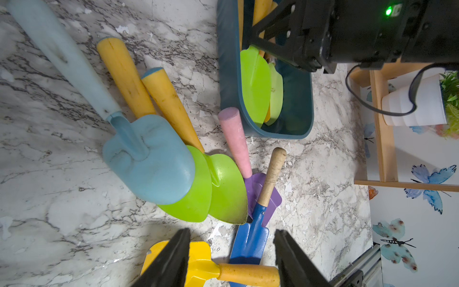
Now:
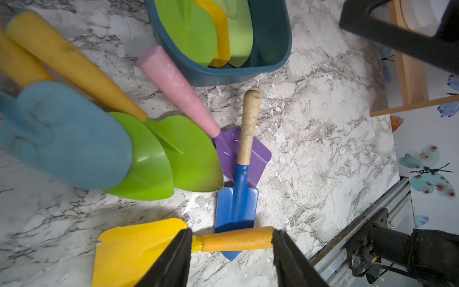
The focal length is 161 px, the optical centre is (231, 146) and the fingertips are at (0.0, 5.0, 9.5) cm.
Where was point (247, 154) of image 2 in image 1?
[268, 197]
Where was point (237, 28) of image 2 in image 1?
[274, 99]
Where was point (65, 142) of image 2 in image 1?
[154, 162]
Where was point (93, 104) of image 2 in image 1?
[179, 137]
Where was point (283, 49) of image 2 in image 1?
[308, 124]
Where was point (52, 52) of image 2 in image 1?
[166, 97]
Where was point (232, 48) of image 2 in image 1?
[270, 113]
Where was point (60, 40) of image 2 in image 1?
[172, 89]
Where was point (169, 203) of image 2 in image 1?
[199, 227]
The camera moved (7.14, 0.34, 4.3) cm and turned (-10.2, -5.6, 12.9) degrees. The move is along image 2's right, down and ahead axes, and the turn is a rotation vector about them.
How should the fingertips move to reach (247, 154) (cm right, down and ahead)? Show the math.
Match in image 1: (268, 197)
Lens distortion: small
With the camera's turn undone = (268, 197) rotated by (10.2, 5.6, -12.9) degrees = (291, 157)
Disparity in x = 291 - 247 = 44 px
Pixels from centre = 291 - 231 = 60 px
Depth = (focal length * move right - pixels from centre * move ahead) / disparity = (161 * 7.14 - 60 * 4.3) / 44 = (1149.54 - 258) / 44 = 891.54 / 44 = 20.3 cm
Right of the camera = (x - centre x) * depth / focal length = (247 - 231) * 20.3 / 161 = 2.0 cm
Down from the camera = (y - centre y) * depth / focal length = (154 - 146) * 20.3 / 161 = 1.0 cm
From the fingertips = (right, down, depth) - fingertips = (2.0, 1.0, 20.3) - (0.0, 5.0, 9.5) = (2.0, -4.0, 10.8) cm
If I closed now, would that point be between the fingertips? no
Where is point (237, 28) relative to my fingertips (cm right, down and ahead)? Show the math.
Match in image 1: (274, 99)
Lens distortion: small
With the camera's turn undone = (274, 99) rotated by (10.2, 5.6, -12.9) degrees = (279, 52)
Disparity in x = 279 - 237 = 42 px
Pixels from centre = 279 - 231 = 48 px
Depth = (focal length * move right - pixels from centre * move ahead) / disparity = (161 * 7.14 - 48 * 4.3) / 42 = (1149.54 - 206.4) / 42 = 943.14 / 42 = 22.5 cm
Right of the camera: about 0.9 cm
Down from the camera: about -15.4 cm
From the fingertips = (right, down, depth) - fingertips = (0.9, -15.4, 22.5) - (0.0, 5.0, 9.5) = (0.9, -20.4, 13.0) cm
If I closed now, would that point be between the fingertips? no
